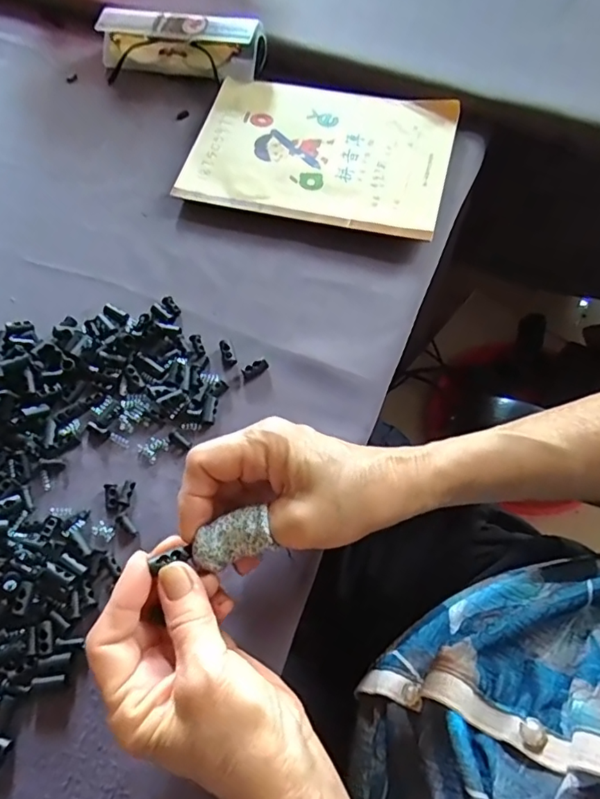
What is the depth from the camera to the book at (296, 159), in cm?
43.4
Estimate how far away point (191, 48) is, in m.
0.462
